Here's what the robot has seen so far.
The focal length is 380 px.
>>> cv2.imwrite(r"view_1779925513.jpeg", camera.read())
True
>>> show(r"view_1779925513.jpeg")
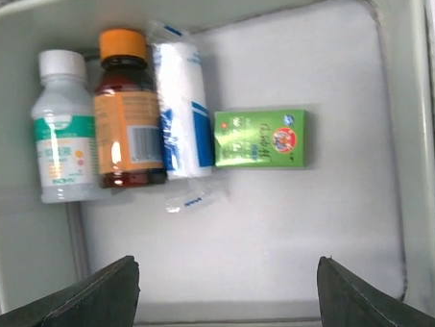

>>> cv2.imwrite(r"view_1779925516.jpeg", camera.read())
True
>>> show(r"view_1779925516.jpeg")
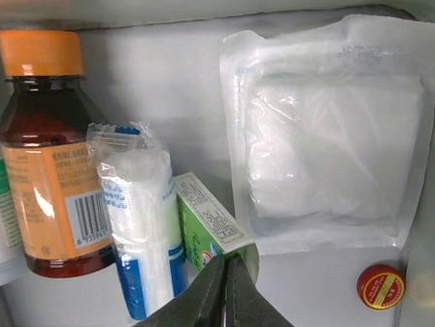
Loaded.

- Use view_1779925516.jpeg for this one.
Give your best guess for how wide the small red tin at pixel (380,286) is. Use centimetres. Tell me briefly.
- The true width of the small red tin at pixel (380,286) is 2.6 cm.
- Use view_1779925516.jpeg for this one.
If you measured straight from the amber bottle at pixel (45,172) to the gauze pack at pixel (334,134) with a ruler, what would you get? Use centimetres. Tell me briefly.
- Straight-line distance, the amber bottle at pixel (45,172) to the gauze pack at pixel (334,134): 11.6 cm.
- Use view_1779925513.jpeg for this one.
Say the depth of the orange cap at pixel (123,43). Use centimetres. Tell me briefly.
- The orange cap at pixel (123,43) sits 23.5 cm from the camera.
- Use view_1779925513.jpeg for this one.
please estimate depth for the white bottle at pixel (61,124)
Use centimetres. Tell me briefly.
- The range from the camera to the white bottle at pixel (61,124) is 24.1 cm.
